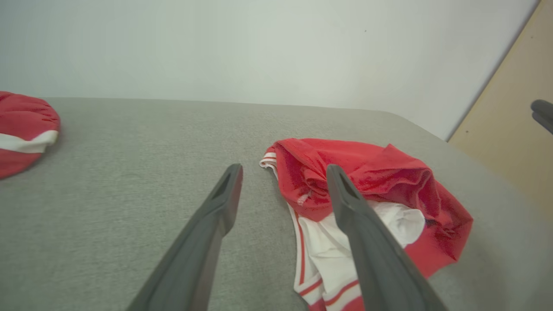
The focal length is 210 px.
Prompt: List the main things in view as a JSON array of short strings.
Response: ["crumpled red and white garment", "red and white cloth at the left edge", "grey table", "two dark gripper fingers", "white wall", "tan panel", "dark object at the right edge"]

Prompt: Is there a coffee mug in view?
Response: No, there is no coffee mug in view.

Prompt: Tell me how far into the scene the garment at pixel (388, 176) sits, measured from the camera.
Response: 8.7 inches

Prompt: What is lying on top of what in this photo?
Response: Red and white cloths on a grey table

